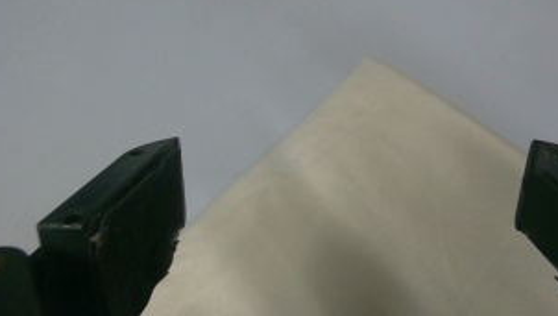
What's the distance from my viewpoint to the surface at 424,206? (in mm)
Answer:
The surface at 424,206 is at a depth of 169 millimeters.
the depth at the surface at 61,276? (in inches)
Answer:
The range from the camera to the surface at 61,276 is 2.6 inches.
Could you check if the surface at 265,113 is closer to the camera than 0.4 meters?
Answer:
Yes
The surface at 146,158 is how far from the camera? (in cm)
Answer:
From the lens, the surface at 146,158 is about 8.4 centimeters away.
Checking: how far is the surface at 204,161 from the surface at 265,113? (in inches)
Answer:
The direct distance between the surface at 204,161 and the surface at 265,113 works out to 1.5 inches.
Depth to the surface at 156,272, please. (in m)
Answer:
Relative to the camera, the surface at 156,272 sits at a depth of 0.083 meters.
